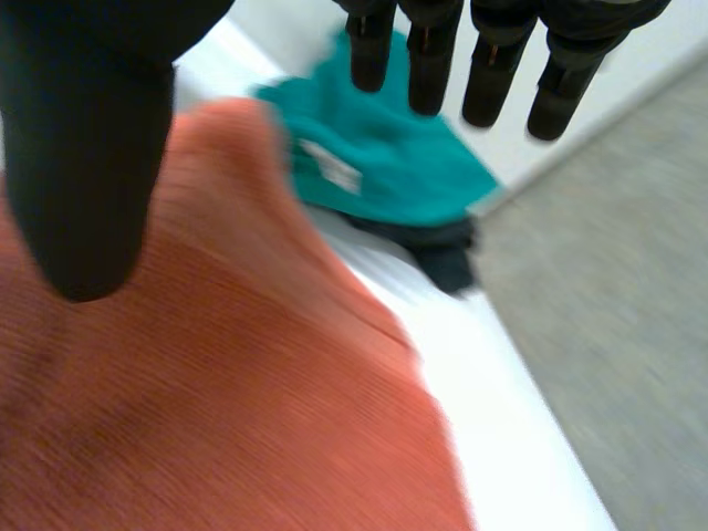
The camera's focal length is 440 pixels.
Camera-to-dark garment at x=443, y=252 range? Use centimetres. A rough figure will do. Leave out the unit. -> 49
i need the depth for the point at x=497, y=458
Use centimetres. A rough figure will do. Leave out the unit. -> 35
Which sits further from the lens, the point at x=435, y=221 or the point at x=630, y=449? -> point at x=630, y=449
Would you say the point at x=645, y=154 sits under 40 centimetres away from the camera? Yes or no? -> no
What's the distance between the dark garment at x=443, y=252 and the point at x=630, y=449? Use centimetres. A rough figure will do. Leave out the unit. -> 36
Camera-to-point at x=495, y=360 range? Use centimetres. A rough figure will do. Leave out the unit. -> 55
